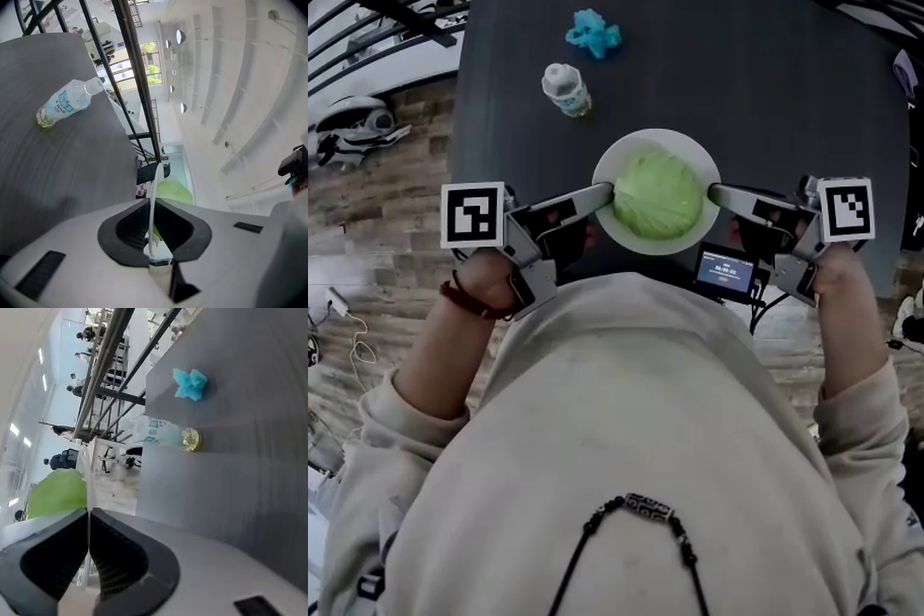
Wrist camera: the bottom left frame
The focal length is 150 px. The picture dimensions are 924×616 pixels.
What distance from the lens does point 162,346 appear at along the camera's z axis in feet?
9.191

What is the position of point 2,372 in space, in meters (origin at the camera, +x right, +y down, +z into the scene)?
(-2.429, -1.509, 1.422)

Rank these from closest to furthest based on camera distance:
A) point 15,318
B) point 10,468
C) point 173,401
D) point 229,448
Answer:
1. point 229,448
2. point 173,401
3. point 15,318
4. point 10,468

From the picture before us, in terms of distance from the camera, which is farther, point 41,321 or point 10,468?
point 10,468

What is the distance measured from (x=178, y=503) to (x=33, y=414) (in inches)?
168.77

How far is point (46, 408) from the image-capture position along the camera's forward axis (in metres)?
3.165

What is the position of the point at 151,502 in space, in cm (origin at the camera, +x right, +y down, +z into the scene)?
(-0.5, 14.0, 54.3)

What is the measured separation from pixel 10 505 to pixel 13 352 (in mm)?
3922

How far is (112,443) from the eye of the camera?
1784 millimetres

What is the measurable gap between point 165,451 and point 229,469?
9.13 inches

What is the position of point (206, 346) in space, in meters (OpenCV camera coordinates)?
(0.178, -0.316, 0.395)

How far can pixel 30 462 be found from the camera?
321.6 cm

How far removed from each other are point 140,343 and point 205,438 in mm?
3234

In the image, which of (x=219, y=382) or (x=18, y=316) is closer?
(x=219, y=382)

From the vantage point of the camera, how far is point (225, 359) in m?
0.344

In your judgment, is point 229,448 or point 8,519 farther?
point 8,519

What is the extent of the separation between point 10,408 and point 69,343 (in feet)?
9.609

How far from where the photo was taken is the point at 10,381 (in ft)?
5.078

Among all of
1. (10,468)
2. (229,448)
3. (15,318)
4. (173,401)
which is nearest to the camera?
(229,448)

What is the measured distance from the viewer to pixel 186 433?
38.7cm

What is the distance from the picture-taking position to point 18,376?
1635 millimetres

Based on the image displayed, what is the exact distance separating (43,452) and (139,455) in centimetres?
333.5

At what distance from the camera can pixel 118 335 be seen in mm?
527
